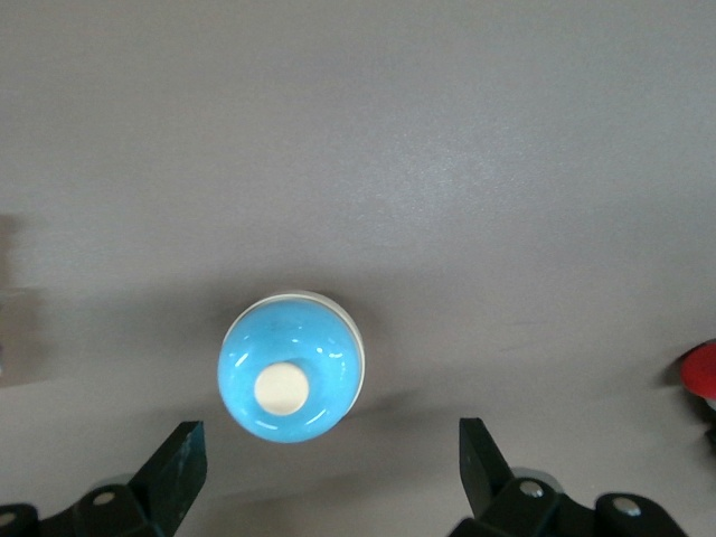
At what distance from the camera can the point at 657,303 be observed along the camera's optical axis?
0.661 feet

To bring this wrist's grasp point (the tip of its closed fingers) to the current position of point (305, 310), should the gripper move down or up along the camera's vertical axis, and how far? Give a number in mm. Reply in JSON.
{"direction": "up", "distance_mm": 44}

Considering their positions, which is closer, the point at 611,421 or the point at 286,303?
the point at 286,303

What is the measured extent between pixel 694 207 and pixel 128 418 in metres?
0.280

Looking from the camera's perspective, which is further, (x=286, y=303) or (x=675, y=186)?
(x=675, y=186)

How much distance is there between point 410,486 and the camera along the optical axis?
204 mm

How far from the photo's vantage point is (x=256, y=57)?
190mm

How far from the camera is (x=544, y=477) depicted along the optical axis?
20.6 cm

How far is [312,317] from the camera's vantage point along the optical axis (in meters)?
0.172

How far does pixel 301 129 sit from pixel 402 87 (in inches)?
1.91

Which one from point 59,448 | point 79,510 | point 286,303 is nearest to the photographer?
point 79,510

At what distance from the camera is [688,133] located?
7.75 inches

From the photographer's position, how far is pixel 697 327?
0.665 feet

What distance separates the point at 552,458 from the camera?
0.205m

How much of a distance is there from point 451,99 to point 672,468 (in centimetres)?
20.5

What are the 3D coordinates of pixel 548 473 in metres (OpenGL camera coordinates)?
(0.090, -0.098, -0.206)

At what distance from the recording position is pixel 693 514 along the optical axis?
20.9cm

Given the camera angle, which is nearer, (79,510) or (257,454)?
(79,510)

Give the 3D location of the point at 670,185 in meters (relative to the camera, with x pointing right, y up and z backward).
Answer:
(0.143, 0.039, -0.198)

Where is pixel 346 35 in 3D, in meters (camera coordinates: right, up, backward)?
(-0.006, 0.104, -0.190)

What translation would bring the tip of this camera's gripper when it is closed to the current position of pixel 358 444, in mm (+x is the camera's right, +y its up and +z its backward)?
(10, -22, -39)

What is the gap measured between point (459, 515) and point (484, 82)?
202mm

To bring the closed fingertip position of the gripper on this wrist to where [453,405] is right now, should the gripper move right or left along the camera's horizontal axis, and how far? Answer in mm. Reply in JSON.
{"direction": "right", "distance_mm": 55}

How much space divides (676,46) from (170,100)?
0.749ft

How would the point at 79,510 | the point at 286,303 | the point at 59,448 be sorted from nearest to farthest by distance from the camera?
the point at 79,510, the point at 286,303, the point at 59,448

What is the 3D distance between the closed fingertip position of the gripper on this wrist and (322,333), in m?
0.036

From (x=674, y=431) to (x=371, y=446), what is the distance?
0.476 feet
